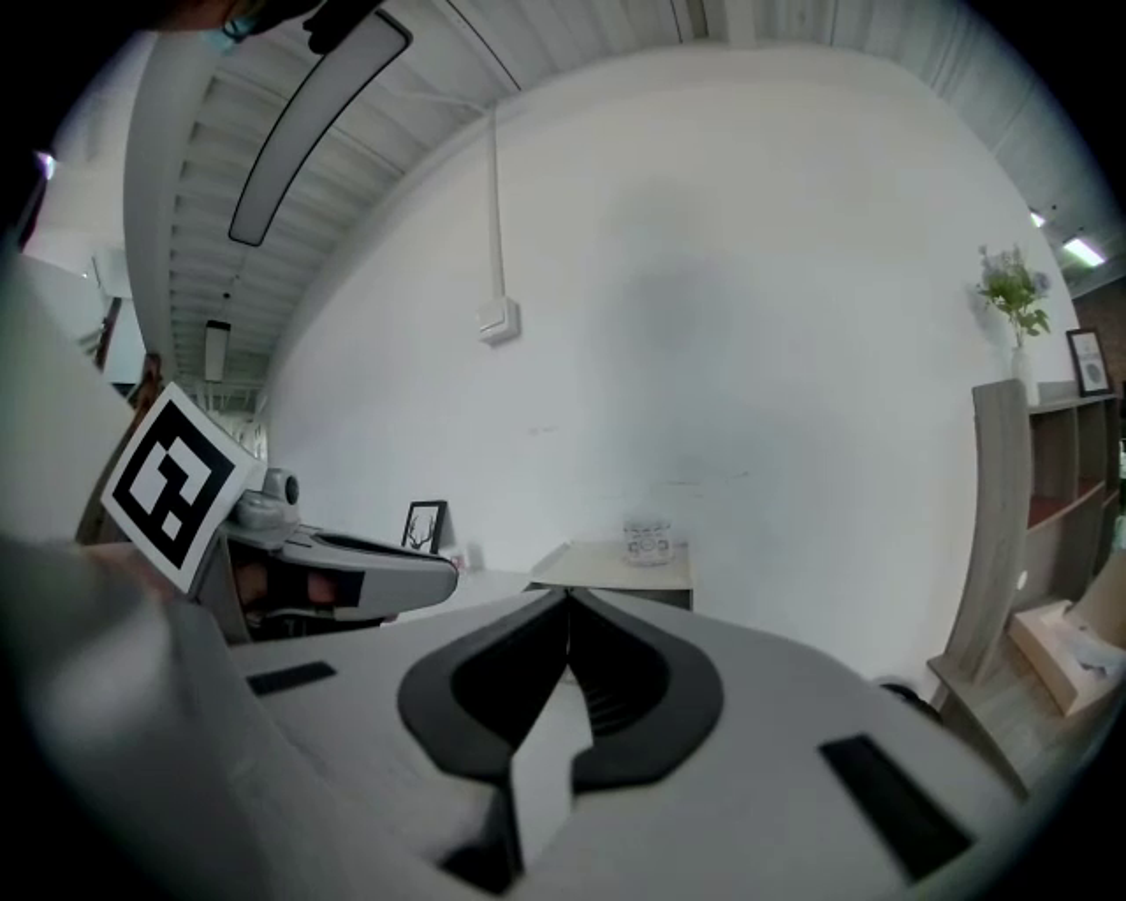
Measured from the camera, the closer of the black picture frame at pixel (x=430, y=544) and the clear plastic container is the clear plastic container.
